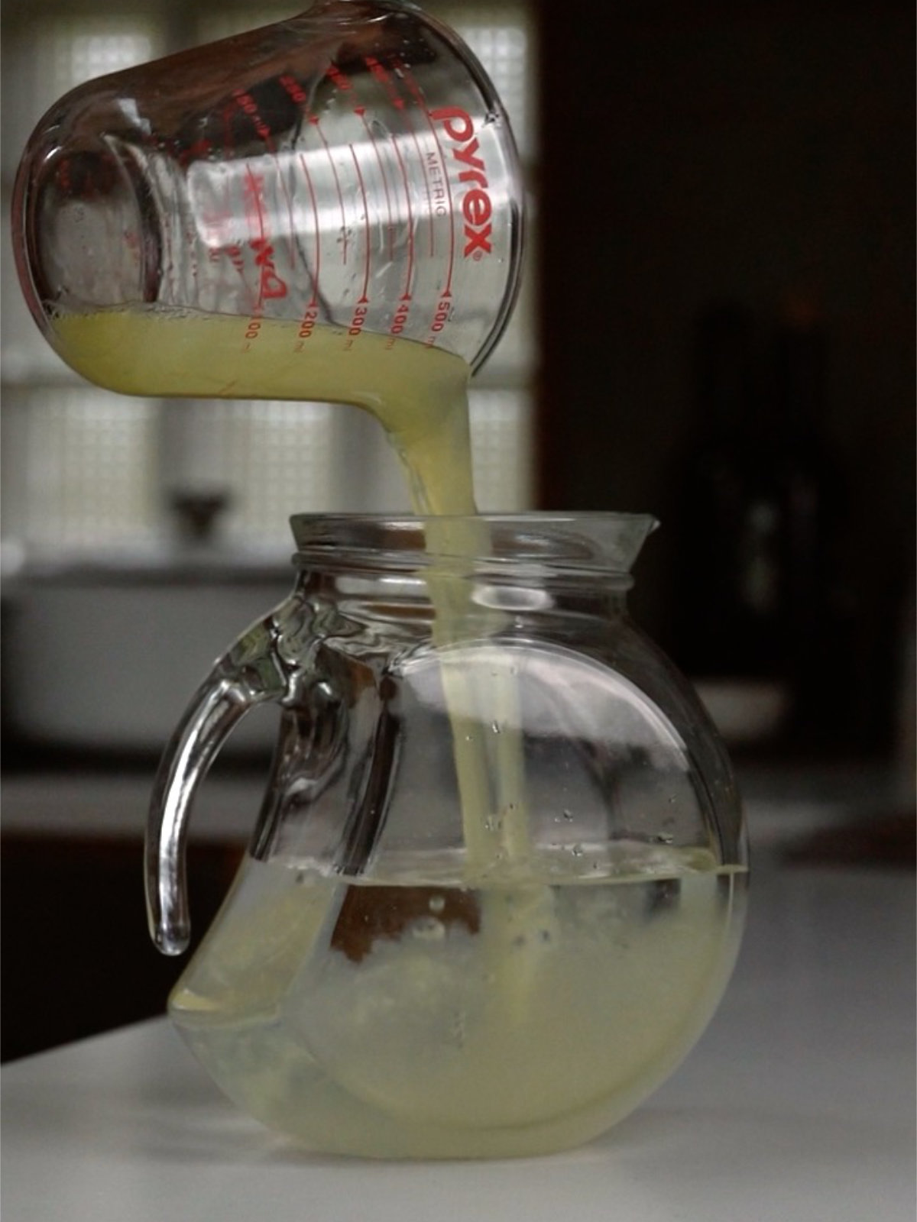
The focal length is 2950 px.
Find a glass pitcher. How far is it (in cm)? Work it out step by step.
Location: (455, 846)
Endpoints: (421, 1154), (494, 518)
Size in the image = √((494 - 421)² + (1154 - 518)²) = 640 px
Physical size ≈ 20.5 cm
Distance from the camera = focal length × physical size / size in the image = 2950 × 20.5 / 640 = 94.5 cm
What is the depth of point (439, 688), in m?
0.943
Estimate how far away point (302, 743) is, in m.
0.972
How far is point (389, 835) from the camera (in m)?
0.932
